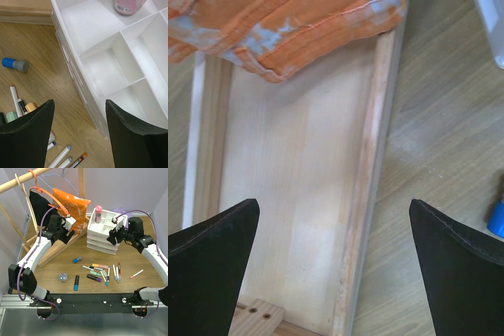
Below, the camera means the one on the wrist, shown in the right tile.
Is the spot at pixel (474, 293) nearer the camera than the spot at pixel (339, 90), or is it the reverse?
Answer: The spot at pixel (474, 293).
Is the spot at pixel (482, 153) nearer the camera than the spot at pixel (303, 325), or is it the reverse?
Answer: The spot at pixel (482, 153).
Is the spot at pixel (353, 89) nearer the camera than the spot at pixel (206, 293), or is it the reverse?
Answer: The spot at pixel (206, 293).
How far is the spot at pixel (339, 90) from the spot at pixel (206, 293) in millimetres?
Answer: Roughly 276mm.
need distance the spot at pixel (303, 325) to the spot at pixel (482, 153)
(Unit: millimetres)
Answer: Roughly 317mm.
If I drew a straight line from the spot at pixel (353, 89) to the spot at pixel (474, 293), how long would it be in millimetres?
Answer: Roughly 283mm.
